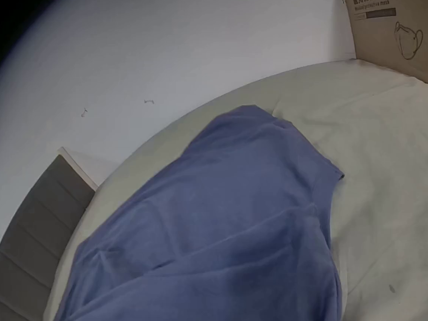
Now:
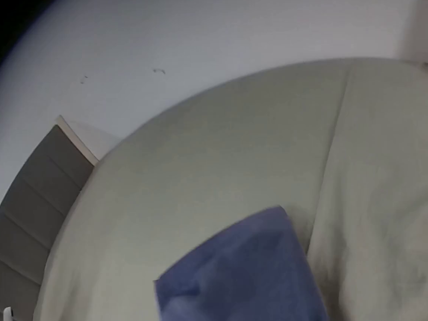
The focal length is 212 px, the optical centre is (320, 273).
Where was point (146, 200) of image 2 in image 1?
[160, 164]
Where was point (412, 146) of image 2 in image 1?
[323, 93]
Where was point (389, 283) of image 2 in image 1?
[305, 129]
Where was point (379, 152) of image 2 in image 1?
[302, 99]
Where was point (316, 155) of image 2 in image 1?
[267, 110]
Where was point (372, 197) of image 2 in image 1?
[296, 112]
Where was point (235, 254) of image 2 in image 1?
[224, 147]
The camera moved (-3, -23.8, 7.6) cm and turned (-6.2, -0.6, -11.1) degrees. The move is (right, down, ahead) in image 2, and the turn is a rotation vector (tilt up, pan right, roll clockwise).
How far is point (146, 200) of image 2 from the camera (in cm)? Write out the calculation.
In image 1: (160, 164)
Lens distortion: too large to triangulate
Estimated depth ≈ 24.8 cm
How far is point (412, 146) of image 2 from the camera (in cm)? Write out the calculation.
In image 1: (323, 93)
Lens distortion: too large to triangulate
Estimated depth ≈ 21.5 cm
